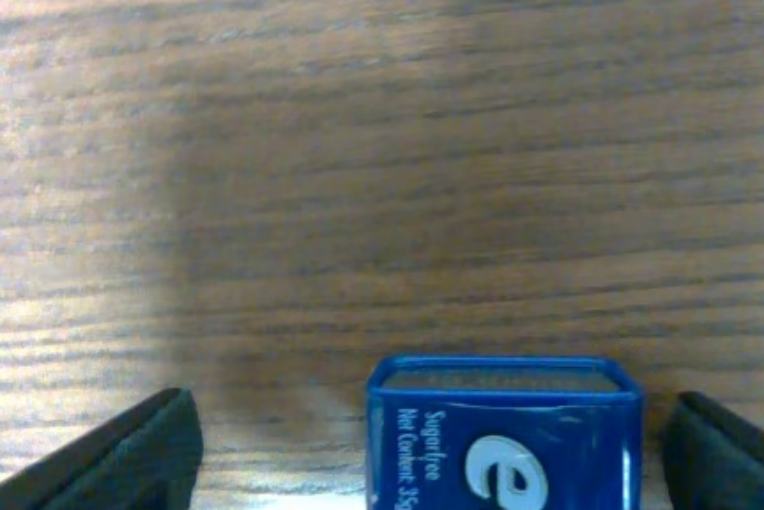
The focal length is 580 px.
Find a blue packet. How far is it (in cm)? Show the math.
Position in the image: (506, 432)
Edges: (368, 446), (641, 446)
Apparent size = 641 - 368 = 273 px
Physical size ≈ 3.7 cm
Depth = focal length * physical size / apparent size = 580 * 3.7 / 273 = 7.9 cm
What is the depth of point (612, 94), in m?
0.098
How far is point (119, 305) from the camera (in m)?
0.106
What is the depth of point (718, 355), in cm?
9.8
